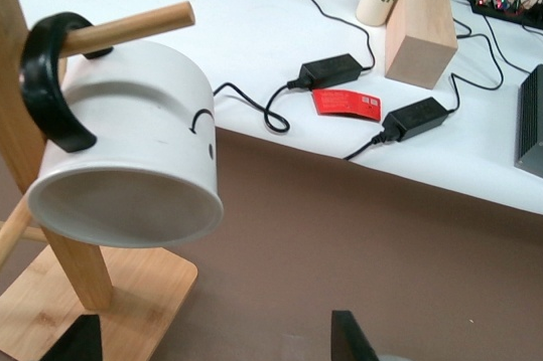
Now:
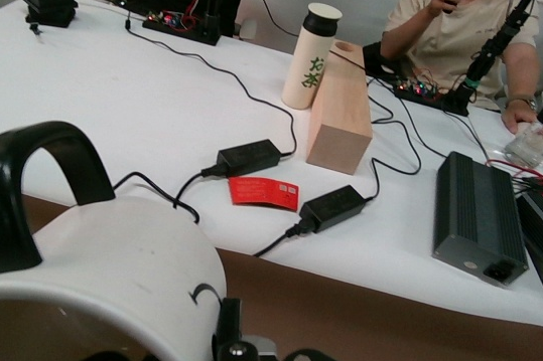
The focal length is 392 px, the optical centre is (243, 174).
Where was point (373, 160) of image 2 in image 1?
[452, 75]
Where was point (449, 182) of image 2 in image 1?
[536, 94]
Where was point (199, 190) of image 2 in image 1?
[286, 101]
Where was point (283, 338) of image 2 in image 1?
[376, 229]
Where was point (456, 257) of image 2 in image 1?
[541, 166]
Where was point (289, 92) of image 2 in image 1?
[365, 7]
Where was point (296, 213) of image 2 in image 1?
[379, 123]
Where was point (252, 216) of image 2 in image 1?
[338, 125]
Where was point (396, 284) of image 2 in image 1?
[479, 188]
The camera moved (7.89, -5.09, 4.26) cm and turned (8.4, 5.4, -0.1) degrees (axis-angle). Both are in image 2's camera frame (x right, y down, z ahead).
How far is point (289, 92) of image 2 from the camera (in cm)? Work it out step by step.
Same point in image 1: (365, 7)
Lens distortion: small
Corrected for the turn = (365, 7) rotated by (-8.4, -5.4, 0.1) degrees = (321, 75)
Disparity in x = 321 - 289 = 32 px
Pixels from centre = 321 - 243 = 78 px
Depth = (focal length * move right - pixels from centre * move ahead) / disparity = (392 * 7.89 - 78 * 4.26) / 32 = (3092.88 - 332.28) / 32 = 2760.6 / 32 = 86.3 cm
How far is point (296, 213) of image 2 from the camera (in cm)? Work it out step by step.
Same point in image 1: (379, 123)
Lens distortion: small
Corrected for the turn = (379, 123) rotated by (-8.4, -5.4, 0.1) degrees = (338, 182)
Disparity in x = 338 - 296 = 42 px
Pixels from centre = 338 - 243 = 95 px
Depth = (focal length * move right - pixels from centre * move ahead) / disparity = (392 * 7.89 - 95 * 4.26) / 42 = (3092.88 - 404.7) / 42 = 2688.18 / 42 = 64.0 cm
